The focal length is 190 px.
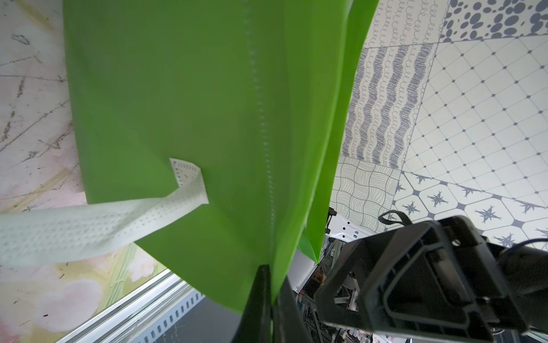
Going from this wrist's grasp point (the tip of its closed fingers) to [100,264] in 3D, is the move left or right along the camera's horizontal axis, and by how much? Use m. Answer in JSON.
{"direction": "left", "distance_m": 0.230}

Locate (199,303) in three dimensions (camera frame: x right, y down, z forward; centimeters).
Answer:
(-15.6, 28.1, 42.3)

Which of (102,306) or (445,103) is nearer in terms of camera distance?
(102,306)

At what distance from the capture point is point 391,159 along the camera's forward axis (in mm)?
666

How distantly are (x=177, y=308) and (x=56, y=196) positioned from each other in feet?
0.944

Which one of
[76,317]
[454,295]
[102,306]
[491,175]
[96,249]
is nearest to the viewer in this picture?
[96,249]

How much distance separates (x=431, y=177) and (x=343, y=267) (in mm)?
641

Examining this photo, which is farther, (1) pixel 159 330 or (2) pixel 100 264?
(1) pixel 159 330

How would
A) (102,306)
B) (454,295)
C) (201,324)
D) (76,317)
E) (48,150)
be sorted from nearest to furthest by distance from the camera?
1. (454,295)
2. (48,150)
3. (76,317)
4. (102,306)
5. (201,324)

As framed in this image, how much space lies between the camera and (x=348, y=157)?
30.14 inches

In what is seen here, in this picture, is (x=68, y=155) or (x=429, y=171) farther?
(x=429, y=171)

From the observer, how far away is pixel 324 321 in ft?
0.400

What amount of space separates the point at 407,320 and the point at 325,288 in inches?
1.85

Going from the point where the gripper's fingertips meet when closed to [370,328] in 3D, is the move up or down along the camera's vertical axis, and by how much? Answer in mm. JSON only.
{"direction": "down", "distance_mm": 25}

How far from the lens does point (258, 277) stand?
0.083 metres

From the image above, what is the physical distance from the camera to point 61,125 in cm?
20.0

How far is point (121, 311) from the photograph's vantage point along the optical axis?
0.978ft

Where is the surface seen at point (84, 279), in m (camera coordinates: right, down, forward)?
(-0.243, 0.137, 0.250)

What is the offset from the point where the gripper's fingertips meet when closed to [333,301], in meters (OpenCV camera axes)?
(0.043, 0.036, 0.036)

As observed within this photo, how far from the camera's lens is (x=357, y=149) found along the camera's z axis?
0.733 metres

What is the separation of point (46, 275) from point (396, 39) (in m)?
0.870

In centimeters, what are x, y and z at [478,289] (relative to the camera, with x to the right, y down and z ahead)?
(13.8, 7.6, 12.7)

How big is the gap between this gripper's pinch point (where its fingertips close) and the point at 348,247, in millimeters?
103

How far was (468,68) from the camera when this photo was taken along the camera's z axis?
49.4 centimetres

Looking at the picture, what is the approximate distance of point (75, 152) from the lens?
0.213 meters

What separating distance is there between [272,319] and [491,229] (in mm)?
793
